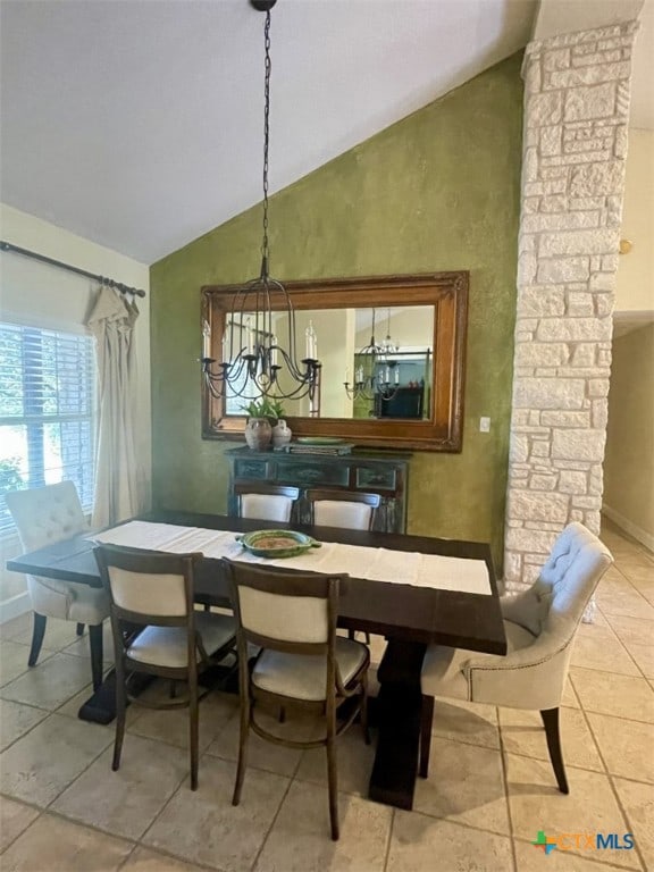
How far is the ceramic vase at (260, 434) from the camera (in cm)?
364.3
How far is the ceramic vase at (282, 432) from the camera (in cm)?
368.4
